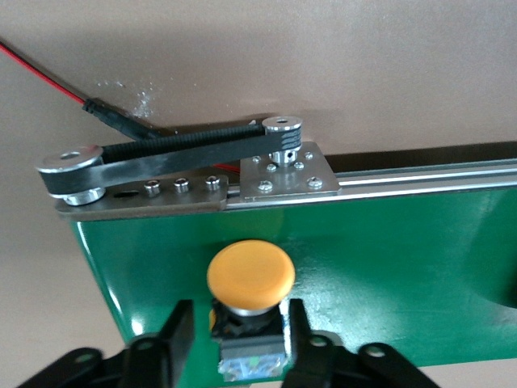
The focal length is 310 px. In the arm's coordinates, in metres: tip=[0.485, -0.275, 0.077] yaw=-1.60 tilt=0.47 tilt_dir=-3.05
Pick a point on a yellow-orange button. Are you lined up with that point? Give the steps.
Yellow-orange button: pixel (251, 279)
Where the gripper would land: (241, 315)
Error right in the image ~ 0.006 m
Error up in the image ~ 0.032 m
Image right, in the arm's axes = (cos(yaw), sin(yaw)) = (cos(-1.60), sin(-1.60)) = (-0.029, -1.000)
Image up, in the arm's axes = (-sin(yaw), cos(yaw)) = (1.000, -0.029)
Move = error right * image right + error up * image up = 0.006 * (-0.029, -1.000) + 0.032 * (1.000, -0.029) = (0.032, -0.007) m
New position = tip + move = (0.485, -0.275) + (0.032, -0.007) = (0.517, -0.282) m
Distance to move = sqrt(0.032**2 + (-0.007)**2) = 0.033 m
Lined up (within 0.02 m)? 0.033 >= 0.02, so no
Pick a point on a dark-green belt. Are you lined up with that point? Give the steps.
Dark-green belt: pixel (388, 242)
Where the gripper would land: (241, 315)
Error right in the image ~ 0.079 m
Error up in the image ~ 0.032 m
Image right, in the arm's axes = (cos(yaw), sin(yaw)) = (cos(-1.60), sin(-1.60)) = (-0.029, -1.000)
Image up, in the arm's axes = (-sin(yaw), cos(yaw)) = (1.000, -0.029)
Move = error right * image right + error up * image up = 0.079 * (-0.029, -1.000) + 0.032 * (1.000, -0.029) = (0.030, -0.080) m
New position = tip + move = (0.485, -0.275) + (0.030, -0.080) = (0.515, -0.355) m
Distance to move = sqrt(0.030**2 + (-0.080)**2) = 0.085 m
Lined up (within 0.02 m)? 0.085 >= 0.02, so no
